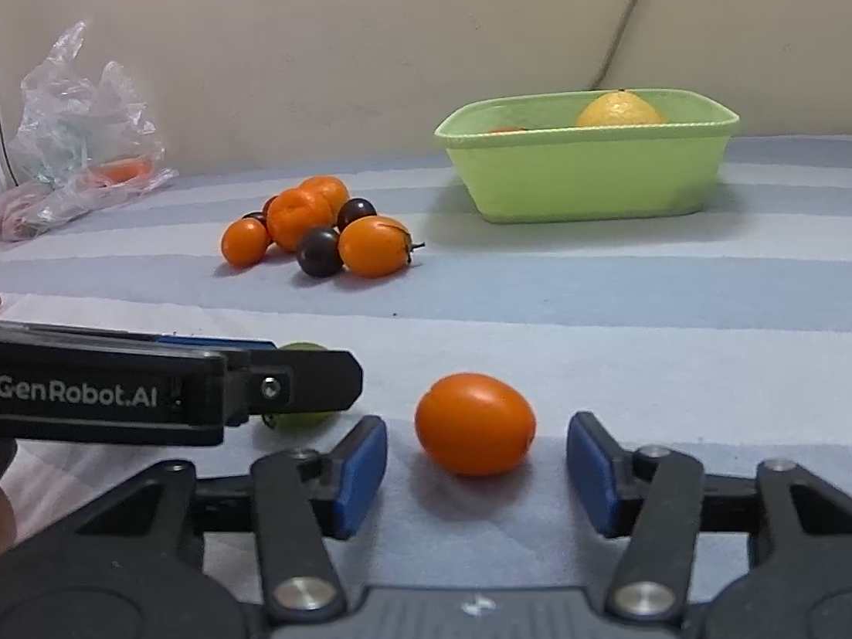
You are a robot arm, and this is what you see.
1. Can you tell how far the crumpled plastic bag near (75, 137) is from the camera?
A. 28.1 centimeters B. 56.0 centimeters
B.
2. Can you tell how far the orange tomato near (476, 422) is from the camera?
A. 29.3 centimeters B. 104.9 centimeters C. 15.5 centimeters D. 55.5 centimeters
C.
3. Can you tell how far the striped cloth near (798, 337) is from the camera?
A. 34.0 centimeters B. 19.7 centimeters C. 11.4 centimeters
B.
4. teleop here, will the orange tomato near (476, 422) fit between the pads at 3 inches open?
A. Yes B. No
A.
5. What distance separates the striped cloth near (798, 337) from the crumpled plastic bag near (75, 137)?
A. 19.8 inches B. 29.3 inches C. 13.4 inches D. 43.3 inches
B.
